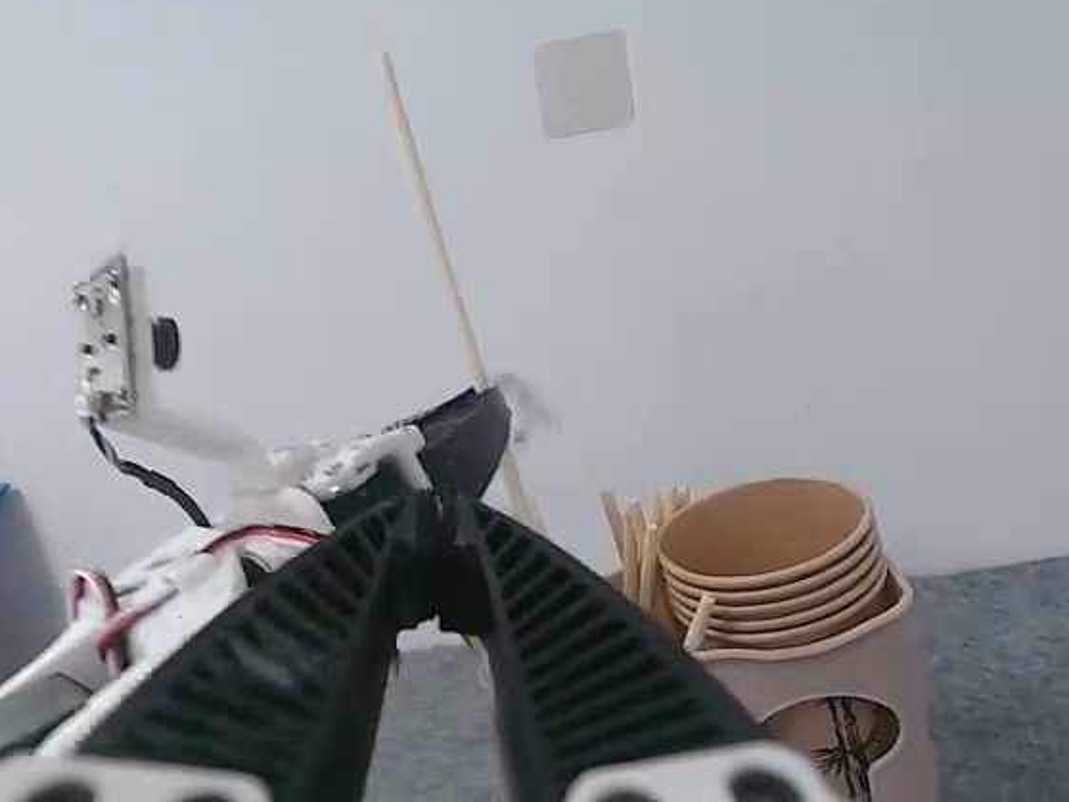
How wide do my fingers need to spread to hold the small square plate? Answer in inches. Use a full sentence.
Edge to edge, the small square plate spans 2.2 inches.
